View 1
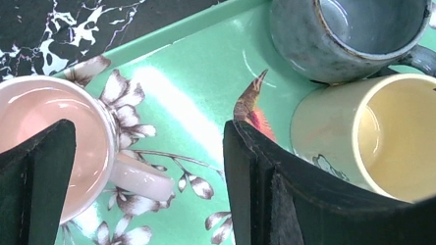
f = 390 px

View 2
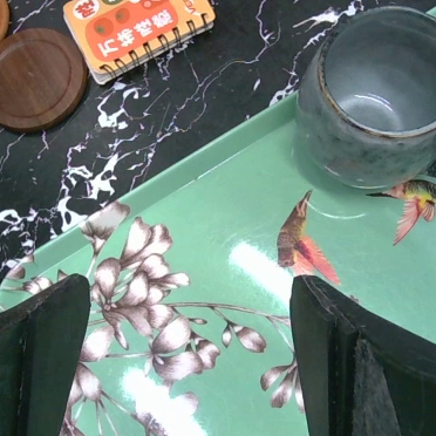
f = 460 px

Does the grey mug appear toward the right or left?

right

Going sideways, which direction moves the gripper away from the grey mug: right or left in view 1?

left

